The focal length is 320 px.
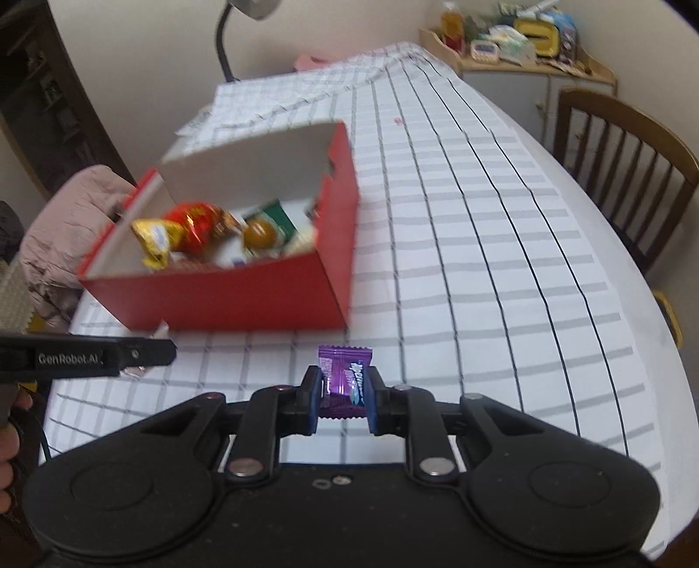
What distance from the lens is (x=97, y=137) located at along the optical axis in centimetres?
192.2

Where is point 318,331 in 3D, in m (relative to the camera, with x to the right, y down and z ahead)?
(-0.022, 0.032, 0.297)

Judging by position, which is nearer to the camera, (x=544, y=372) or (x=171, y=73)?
(x=544, y=372)

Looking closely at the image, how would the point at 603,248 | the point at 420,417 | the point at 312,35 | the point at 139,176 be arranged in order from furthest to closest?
the point at 139,176 → the point at 312,35 → the point at 603,248 → the point at 420,417

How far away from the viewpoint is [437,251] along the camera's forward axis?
330mm

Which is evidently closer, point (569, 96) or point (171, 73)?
point (569, 96)

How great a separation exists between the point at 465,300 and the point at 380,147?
31.7 cm

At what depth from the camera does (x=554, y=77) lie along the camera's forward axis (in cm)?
63.5

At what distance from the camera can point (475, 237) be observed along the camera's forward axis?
331 mm

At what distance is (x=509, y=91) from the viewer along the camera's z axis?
693 mm

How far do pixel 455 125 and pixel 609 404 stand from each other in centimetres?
50.1

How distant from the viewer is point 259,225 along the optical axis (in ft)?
1.13

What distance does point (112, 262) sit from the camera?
319mm

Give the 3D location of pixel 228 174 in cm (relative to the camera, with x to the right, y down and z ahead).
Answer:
(-15.4, -16.6, 40.0)

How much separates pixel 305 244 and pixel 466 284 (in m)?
0.16

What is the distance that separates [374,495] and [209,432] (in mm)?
45

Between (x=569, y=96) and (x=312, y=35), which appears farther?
(x=312, y=35)

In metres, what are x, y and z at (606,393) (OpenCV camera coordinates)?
(0.226, 0.083, 0.201)

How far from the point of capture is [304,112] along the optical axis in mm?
654

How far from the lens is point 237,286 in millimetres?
241

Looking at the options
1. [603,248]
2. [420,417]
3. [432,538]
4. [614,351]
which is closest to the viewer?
[432,538]

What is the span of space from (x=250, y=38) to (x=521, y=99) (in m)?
0.89

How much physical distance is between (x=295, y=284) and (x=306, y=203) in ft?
0.71
